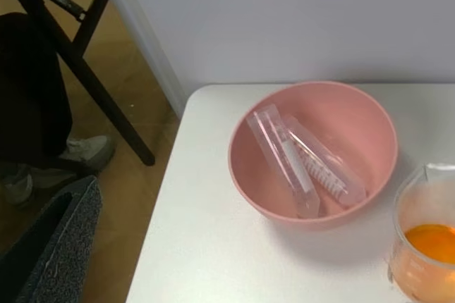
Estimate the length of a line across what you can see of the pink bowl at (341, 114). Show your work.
Real span ≈ 14.8 cm
Edges: (252, 205), (375, 101)
Apparent span = √((375 − 252)² + (205 − 101)²) = 161 px
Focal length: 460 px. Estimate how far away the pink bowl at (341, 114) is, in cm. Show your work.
Depth = focal length × real span / apparent span = 460 × 14.8 / 161 = 42.3 cm
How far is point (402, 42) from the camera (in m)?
0.454
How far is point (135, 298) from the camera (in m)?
0.470
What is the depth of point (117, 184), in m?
1.510
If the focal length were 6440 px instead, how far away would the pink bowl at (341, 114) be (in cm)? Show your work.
Depth = focal length × real span / apparent span = 6440 × 14.8 / 161 = 592.0 cm
